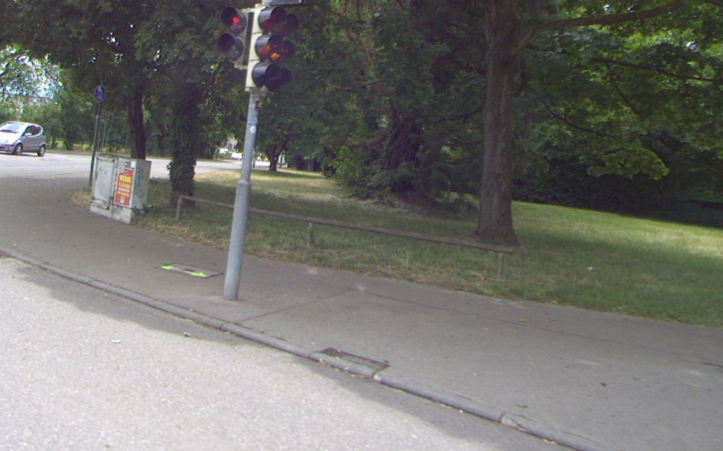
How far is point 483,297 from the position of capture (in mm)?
9362

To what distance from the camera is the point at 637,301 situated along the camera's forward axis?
10225 mm

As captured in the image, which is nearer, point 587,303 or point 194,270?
point 194,270

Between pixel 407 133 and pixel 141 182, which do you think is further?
pixel 407 133

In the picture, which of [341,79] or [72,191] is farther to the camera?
[72,191]

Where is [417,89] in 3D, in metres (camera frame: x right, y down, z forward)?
(0.96, -2.34, 12.03)

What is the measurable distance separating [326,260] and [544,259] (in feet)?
15.5

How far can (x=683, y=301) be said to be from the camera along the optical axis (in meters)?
10.6

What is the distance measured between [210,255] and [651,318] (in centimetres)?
597

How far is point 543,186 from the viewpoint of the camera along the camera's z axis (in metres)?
41.2

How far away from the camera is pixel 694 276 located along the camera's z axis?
44.3 ft

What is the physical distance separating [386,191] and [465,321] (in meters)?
15.3

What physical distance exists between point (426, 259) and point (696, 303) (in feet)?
12.4

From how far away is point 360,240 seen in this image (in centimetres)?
1230

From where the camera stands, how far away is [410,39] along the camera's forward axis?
11209 millimetres

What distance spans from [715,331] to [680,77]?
8.06 metres

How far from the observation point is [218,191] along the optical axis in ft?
66.2

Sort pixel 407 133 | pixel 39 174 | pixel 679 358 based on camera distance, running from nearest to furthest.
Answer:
pixel 679 358 < pixel 39 174 < pixel 407 133

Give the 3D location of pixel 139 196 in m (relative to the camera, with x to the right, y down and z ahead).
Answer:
(-3.96, -0.48, 11.51)

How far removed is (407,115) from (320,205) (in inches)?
142

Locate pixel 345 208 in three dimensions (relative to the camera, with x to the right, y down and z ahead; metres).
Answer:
(-0.53, -0.48, 20.15)

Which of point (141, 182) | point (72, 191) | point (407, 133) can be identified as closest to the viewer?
point (141, 182)

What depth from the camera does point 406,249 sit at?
11865mm
